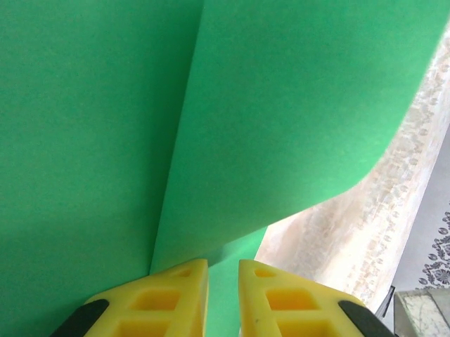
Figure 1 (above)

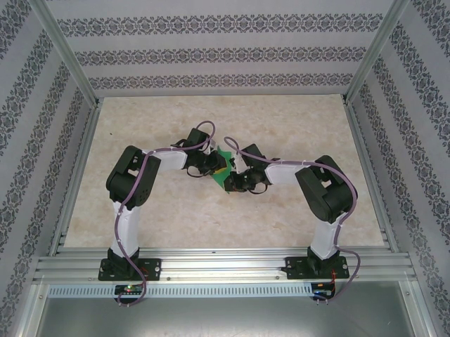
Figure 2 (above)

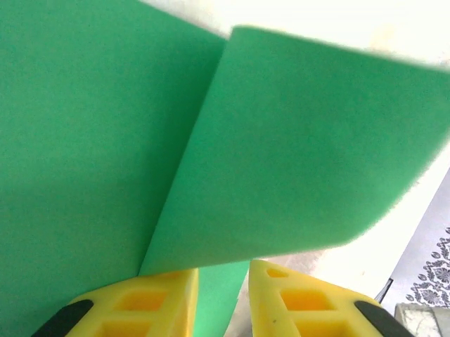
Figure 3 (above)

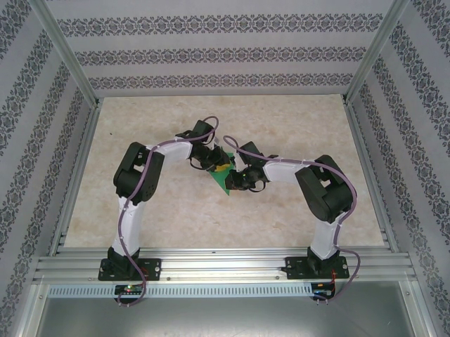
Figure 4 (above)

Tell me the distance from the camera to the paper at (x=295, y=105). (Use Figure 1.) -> 7.0 cm
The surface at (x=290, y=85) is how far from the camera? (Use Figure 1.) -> 6.8 cm
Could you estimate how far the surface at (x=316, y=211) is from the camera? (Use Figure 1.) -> 15.4 cm
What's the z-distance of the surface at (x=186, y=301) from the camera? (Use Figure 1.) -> 6.3 cm
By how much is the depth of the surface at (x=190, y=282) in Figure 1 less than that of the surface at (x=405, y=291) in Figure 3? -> 53.6 cm
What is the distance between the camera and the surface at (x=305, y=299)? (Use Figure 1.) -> 6.8 cm
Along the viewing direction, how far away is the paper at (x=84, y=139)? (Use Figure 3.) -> 5.2 cm
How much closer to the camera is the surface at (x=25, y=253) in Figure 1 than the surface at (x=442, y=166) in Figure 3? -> 35.2 cm
